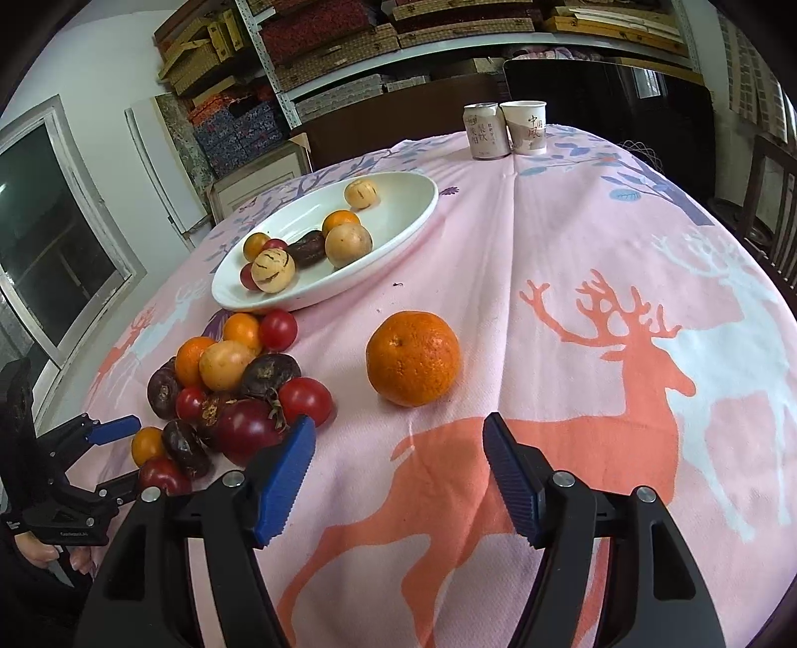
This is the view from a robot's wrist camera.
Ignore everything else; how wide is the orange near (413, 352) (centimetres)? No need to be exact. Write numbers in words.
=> Four centimetres
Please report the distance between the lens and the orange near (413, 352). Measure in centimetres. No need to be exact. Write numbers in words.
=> Thirteen centimetres
